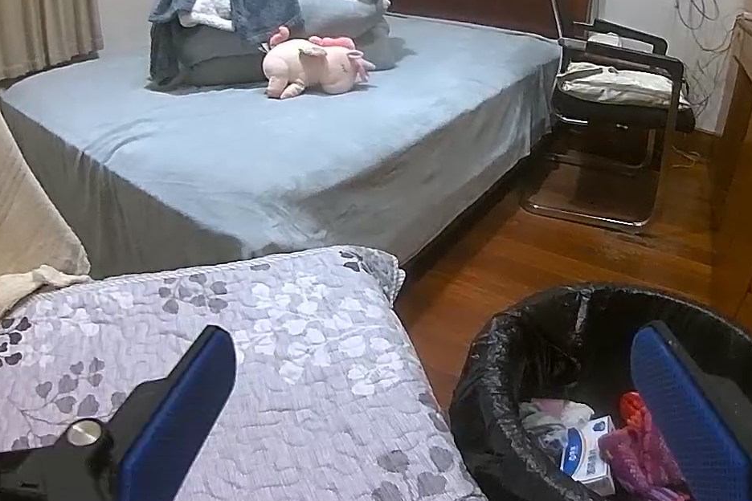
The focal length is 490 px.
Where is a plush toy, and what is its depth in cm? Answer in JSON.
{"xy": [296, 64], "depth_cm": 130.8}
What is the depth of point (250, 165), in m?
0.89
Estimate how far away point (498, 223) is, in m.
1.66
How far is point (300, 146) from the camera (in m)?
0.99
